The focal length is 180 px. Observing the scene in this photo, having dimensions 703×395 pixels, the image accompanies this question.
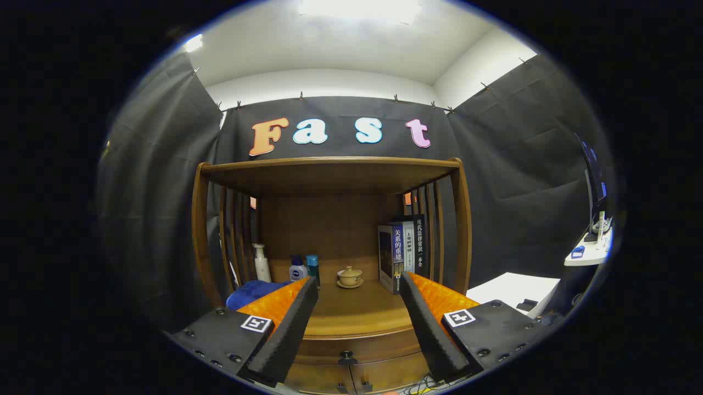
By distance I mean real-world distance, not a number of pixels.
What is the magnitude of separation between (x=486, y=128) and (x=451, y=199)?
792 millimetres

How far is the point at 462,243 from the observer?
0.33m

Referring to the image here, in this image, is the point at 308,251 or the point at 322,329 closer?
the point at 322,329

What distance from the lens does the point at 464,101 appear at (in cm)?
118.6

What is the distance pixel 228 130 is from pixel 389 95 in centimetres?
151.2

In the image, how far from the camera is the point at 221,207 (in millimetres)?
353

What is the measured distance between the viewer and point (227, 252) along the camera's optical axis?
346 millimetres

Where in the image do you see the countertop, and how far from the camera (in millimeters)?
[352, 313], 375 millimeters

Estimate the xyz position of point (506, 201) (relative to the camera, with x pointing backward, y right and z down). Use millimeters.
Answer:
(-904, 1014, -26)

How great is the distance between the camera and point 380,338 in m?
0.26

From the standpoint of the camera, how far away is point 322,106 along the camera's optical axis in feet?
3.67

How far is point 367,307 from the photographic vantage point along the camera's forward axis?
406mm

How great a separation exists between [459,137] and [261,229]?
1607 mm

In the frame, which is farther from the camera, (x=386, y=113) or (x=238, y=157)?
(x=386, y=113)

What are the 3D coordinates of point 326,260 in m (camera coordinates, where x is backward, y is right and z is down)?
(-0.626, -0.110, 0.233)

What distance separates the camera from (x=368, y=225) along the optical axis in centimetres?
66.4

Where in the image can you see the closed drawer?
(347, 351)

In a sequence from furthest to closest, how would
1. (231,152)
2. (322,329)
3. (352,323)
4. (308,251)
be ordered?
(231,152), (308,251), (352,323), (322,329)

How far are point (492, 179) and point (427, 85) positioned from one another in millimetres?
1642
